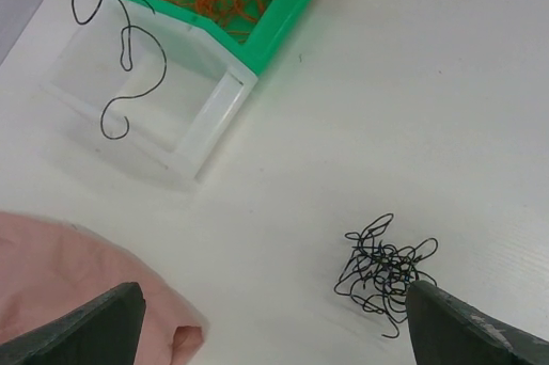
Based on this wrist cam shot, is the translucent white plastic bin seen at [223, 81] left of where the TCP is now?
Yes
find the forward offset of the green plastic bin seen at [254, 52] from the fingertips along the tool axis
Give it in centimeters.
32.8 cm
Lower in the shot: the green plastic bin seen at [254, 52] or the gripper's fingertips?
The gripper's fingertips
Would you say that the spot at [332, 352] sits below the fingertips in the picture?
Yes
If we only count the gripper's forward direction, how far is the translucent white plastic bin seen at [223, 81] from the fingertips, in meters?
0.302 m
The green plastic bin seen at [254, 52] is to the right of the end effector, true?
No
